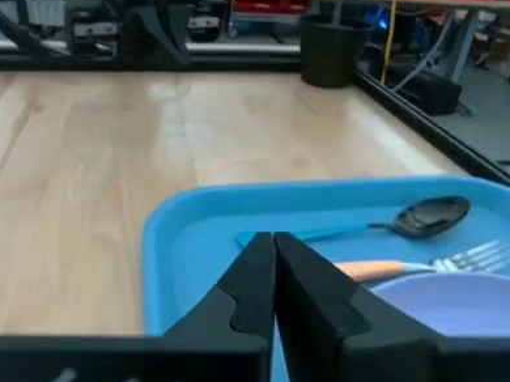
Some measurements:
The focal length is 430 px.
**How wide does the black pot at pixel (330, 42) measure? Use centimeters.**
Around 8.5 cm across.

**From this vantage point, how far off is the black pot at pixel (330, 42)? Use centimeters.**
Estimated at 61.7 cm.

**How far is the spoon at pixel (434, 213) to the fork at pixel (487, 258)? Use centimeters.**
It's about 5.0 cm.

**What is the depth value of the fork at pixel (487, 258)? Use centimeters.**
It's about 32.9 cm away.

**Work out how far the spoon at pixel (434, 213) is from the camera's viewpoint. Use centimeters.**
Roughly 34.7 cm.

